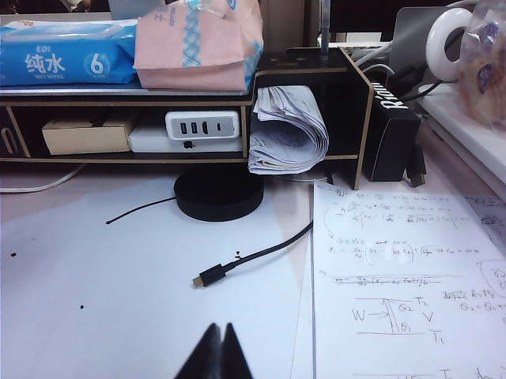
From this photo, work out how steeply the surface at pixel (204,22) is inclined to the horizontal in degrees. 40
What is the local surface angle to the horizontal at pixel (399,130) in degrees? 89
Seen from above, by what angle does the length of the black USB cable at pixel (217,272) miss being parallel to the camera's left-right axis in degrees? 16
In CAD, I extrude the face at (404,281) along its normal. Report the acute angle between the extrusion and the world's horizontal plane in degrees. 90
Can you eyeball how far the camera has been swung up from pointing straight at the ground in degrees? 58
